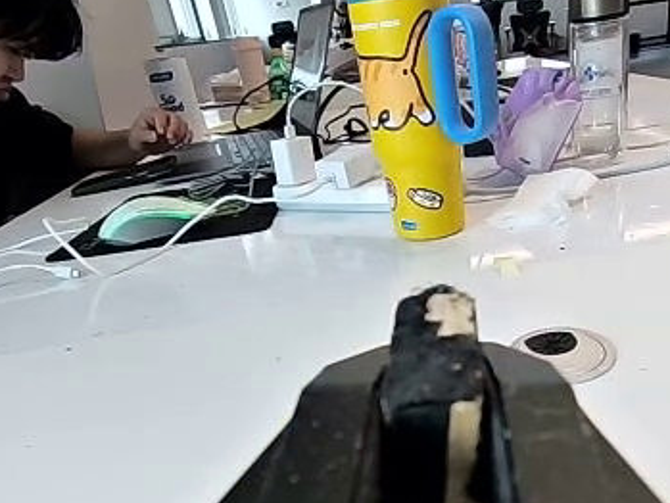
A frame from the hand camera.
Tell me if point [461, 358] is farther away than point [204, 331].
no
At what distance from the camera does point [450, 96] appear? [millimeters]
445 millimeters
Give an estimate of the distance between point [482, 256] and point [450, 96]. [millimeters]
124 millimeters
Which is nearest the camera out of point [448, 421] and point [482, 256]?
point [448, 421]
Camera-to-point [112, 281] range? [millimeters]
506 millimeters
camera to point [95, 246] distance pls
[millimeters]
623 millimeters
